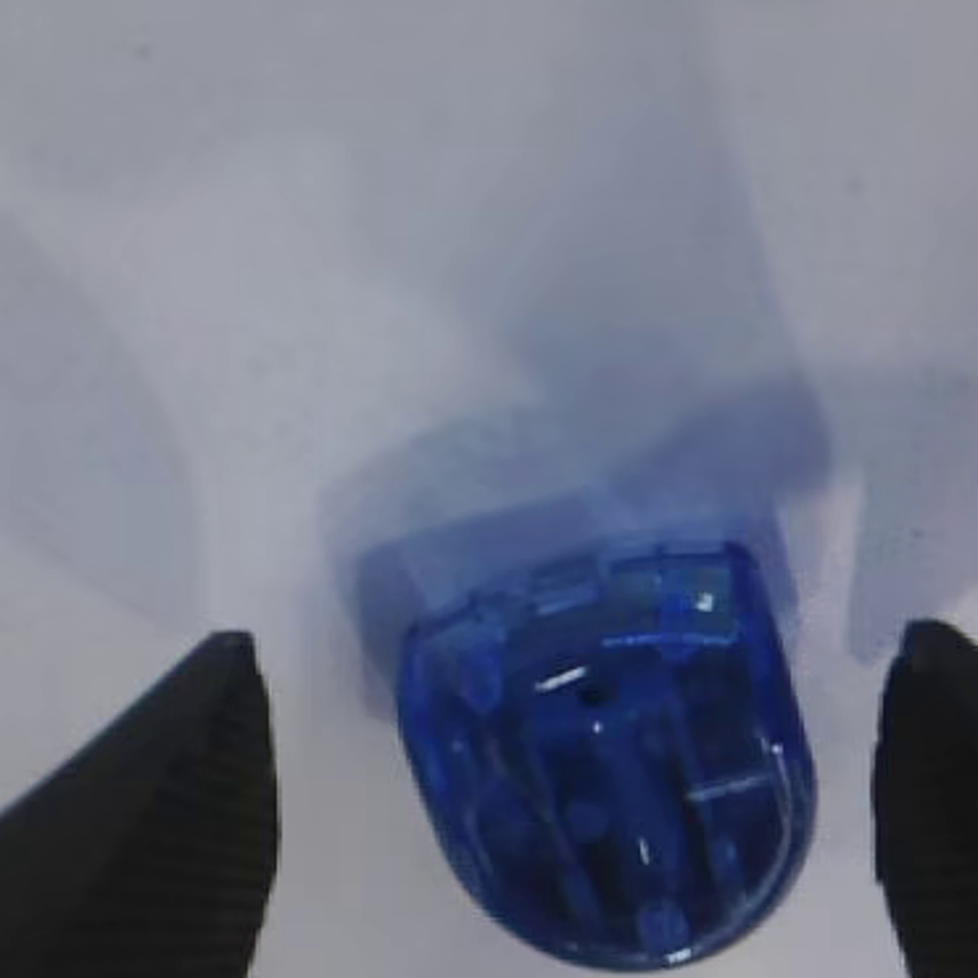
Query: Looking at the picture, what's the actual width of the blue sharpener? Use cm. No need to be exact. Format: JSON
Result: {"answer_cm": 4}
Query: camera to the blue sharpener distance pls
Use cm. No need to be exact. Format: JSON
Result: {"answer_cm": 12}
